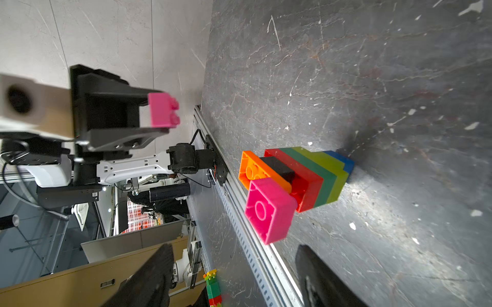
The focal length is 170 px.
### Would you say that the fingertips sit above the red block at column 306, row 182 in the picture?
No.

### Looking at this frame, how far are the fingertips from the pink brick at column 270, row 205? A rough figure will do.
4 centimeters.

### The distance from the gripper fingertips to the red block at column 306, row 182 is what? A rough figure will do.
9 centimeters.

